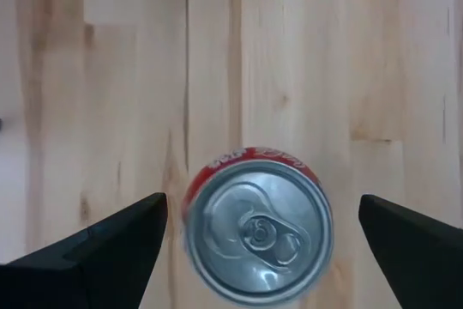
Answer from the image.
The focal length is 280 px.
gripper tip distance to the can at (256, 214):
18 mm
